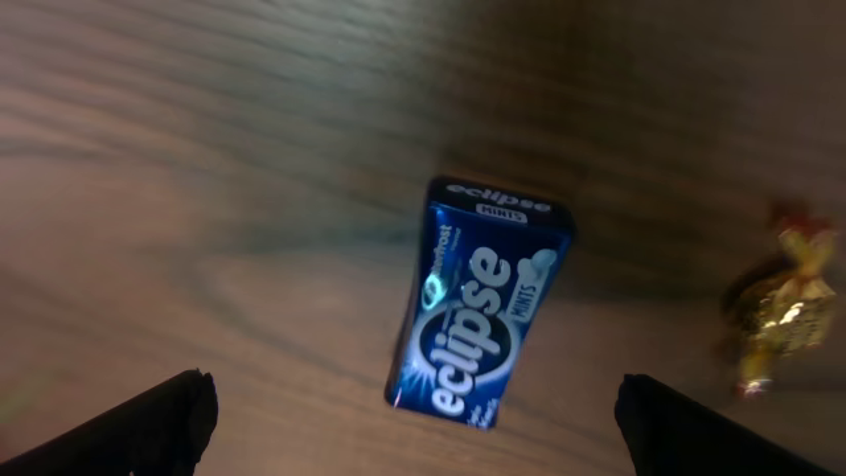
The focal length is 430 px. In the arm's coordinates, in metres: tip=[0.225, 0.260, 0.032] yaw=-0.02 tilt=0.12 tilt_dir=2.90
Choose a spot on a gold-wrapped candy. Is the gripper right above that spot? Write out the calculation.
Gold-wrapped candy: pixel (780, 304)
Spot straight below the gripper: (435, 300)
Offset right in the picture ≈ 0.101 m
Offset up in the picture ≈ 0.001 m
Picture right, in the arm's axes = (cos(yaw), sin(yaw)) = (cos(-0.02), sin(-0.02)) = (1.000, -0.020)
Picture up, in the arm's axes = (-sin(yaw), cos(yaw)) = (0.020, 1.000)
Move = offset right × picture right + offset up × picture up = 0.101 × (1.000, -0.020) + 0.001 × (0.020, 1.000) = (0.101, -0.001) m
Goal = tip + move = (0.225, 0.260) + (0.101, -0.001) = (0.326, 0.259) m
Distance to move = √(0.101² + (-0.001)²) = 0.101 m
Lined up (within 0.02 m)? 0.101 ≥ 0.02, so no
